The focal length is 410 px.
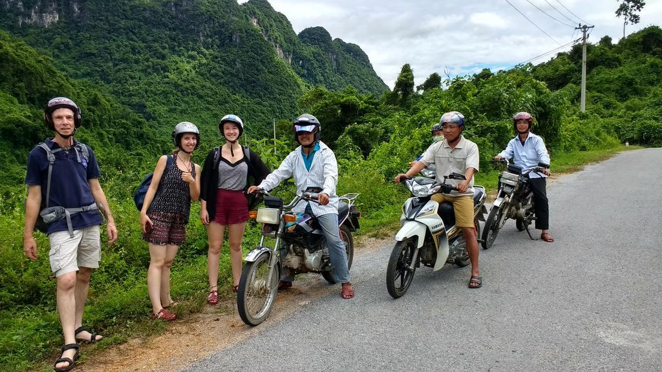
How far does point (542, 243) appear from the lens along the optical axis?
577 cm

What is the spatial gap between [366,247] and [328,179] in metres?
2.42

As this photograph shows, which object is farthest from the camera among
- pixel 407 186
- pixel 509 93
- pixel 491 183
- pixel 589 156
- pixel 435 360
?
pixel 589 156

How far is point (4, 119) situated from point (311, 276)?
3508 cm

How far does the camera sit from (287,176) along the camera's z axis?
13.7ft

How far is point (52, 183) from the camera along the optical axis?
303 cm

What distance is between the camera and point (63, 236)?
3031mm

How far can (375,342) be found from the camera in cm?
319

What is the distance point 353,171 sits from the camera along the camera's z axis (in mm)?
9281

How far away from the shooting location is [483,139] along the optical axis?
39.2 feet

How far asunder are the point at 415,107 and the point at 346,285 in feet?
50.0

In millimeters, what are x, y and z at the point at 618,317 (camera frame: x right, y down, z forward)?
(2437, 1116, 3471)

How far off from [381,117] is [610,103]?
27.1 metres

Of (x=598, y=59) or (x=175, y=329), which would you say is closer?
(x=175, y=329)

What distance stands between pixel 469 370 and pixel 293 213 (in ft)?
6.40

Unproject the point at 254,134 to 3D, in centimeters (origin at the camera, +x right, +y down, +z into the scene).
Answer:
(-1041, -698, 5559)

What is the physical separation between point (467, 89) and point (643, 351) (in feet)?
41.2

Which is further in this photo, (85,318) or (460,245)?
(460,245)

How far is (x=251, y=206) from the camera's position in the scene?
419 centimetres

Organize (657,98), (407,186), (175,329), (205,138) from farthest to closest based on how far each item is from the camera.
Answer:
(205,138)
(657,98)
(407,186)
(175,329)

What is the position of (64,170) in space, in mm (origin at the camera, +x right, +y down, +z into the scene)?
(-1996, -119, 3062)

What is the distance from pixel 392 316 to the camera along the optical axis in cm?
364

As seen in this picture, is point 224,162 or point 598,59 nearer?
point 224,162
